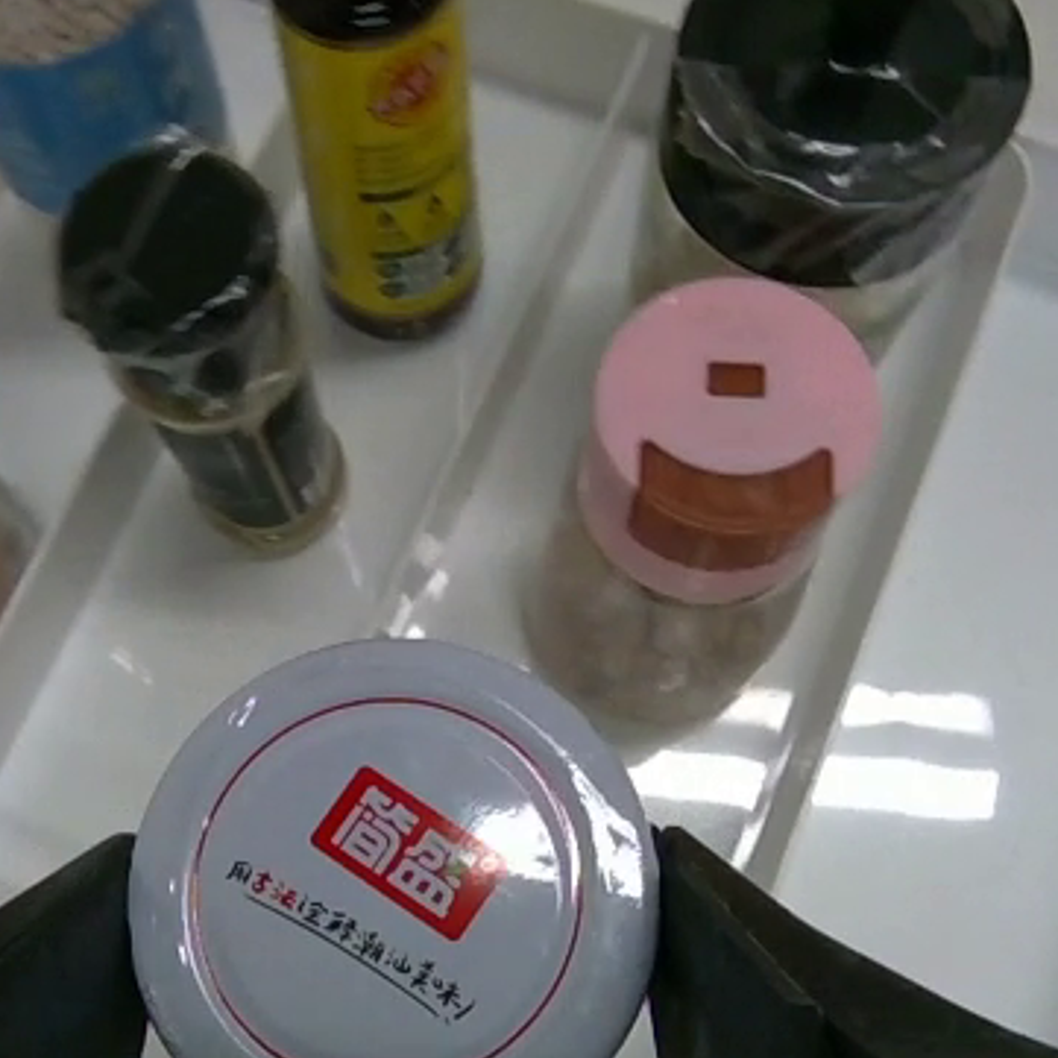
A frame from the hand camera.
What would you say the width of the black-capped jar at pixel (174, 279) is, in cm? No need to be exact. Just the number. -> 4
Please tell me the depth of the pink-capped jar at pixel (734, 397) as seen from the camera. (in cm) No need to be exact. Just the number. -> 18
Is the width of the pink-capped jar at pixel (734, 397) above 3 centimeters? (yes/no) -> Yes.
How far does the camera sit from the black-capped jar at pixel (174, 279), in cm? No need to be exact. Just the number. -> 20
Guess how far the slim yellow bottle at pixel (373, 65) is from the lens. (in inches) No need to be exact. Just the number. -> 9
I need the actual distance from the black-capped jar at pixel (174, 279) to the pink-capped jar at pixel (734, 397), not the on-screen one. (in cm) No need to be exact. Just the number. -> 10
